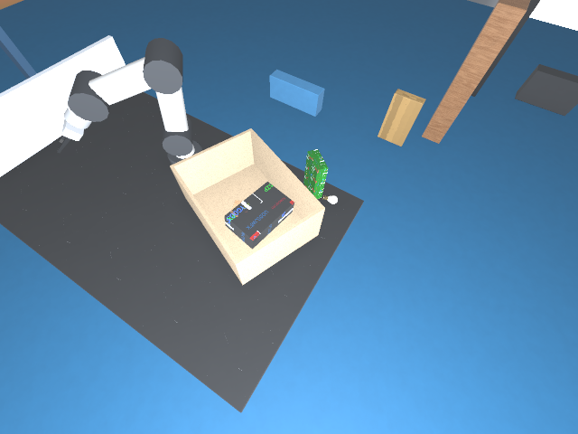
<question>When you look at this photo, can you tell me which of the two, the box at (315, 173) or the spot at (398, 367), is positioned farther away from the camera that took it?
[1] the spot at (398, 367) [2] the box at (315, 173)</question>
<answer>1</answer>
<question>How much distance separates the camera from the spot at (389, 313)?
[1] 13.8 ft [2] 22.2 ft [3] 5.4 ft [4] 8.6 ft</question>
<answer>3</answer>
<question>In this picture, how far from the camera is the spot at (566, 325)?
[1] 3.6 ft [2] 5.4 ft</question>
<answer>2</answer>
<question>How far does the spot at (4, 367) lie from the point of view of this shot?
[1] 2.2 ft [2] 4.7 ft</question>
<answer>2</answer>
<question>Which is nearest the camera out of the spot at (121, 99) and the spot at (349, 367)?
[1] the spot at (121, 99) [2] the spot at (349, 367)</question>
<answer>1</answer>
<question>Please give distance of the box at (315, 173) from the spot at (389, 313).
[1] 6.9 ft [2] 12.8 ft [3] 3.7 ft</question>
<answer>3</answer>
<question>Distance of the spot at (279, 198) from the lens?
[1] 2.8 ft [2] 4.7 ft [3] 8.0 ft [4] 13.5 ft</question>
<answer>1</answer>
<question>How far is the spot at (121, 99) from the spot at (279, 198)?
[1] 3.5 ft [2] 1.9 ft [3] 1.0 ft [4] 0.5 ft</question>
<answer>2</answer>
